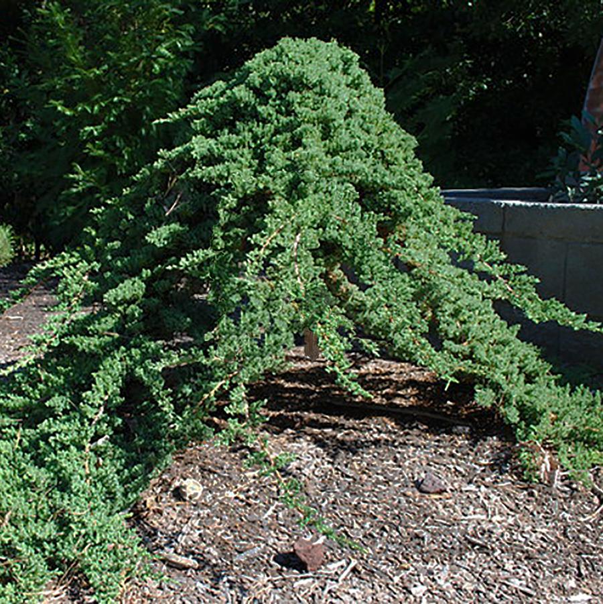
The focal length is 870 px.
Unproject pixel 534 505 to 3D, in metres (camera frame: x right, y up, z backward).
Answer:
(0.81, -0.70, -3.01)

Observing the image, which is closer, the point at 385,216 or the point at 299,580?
the point at 299,580

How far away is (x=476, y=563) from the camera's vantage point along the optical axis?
2723 mm

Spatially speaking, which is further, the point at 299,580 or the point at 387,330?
the point at 387,330

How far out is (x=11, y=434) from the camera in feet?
9.72

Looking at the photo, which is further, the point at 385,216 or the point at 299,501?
the point at 385,216

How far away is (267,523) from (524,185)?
7.84m

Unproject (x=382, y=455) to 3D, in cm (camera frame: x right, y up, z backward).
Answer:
(30, -57, -326)

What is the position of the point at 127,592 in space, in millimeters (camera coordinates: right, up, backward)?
(-513, -858, -2574)

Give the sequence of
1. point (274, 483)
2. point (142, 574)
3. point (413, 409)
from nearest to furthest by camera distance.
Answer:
point (142, 574) → point (274, 483) → point (413, 409)

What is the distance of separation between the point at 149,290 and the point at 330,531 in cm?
115

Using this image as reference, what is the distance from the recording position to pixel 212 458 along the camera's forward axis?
3.23m

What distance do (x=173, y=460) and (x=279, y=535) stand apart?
58 cm

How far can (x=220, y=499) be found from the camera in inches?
117

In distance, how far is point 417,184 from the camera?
3.47 metres

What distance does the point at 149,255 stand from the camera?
313 centimetres

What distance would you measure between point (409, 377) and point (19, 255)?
21.1ft

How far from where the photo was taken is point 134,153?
7.75 meters

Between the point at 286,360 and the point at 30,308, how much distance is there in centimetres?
297

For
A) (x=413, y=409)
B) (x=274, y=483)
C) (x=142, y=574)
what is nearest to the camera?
(x=142, y=574)

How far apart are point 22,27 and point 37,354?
7883 millimetres

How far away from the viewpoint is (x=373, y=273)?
3105 millimetres

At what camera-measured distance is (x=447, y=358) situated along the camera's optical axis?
320 cm
